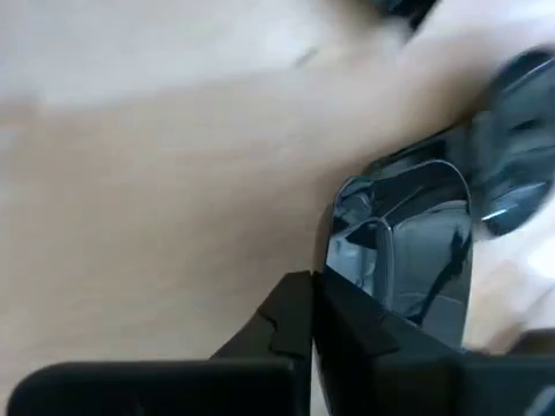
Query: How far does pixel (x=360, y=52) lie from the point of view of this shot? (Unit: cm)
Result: Looks like 15.1 cm.
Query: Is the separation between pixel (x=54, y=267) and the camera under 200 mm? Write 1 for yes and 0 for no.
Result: 1
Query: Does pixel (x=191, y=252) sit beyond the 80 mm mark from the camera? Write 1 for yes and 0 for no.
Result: 1
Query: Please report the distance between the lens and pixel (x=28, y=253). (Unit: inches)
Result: The depth is 3.9 in.
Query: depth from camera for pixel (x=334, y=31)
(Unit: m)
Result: Looks like 0.143 m.
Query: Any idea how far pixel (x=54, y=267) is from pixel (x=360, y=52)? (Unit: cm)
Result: Roughly 13.3 cm.
